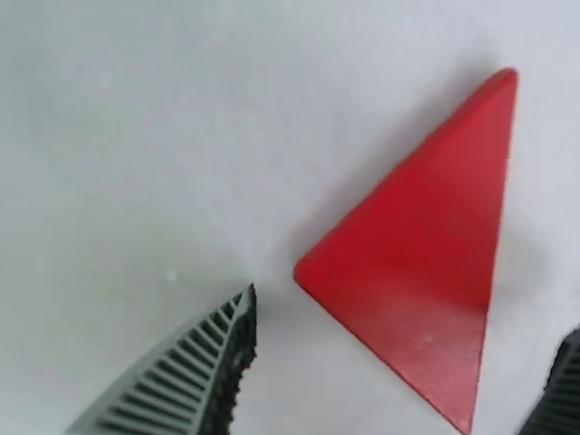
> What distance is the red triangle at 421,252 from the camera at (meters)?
about 0.118 meters
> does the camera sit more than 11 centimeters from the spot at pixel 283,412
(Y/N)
Y
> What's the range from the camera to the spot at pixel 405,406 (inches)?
about 5.5 inches
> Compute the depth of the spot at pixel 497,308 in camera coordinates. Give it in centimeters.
about 12.8 centimeters
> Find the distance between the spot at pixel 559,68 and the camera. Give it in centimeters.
about 10.7 centimeters
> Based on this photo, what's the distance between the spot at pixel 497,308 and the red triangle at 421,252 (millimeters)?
about 31 millimeters
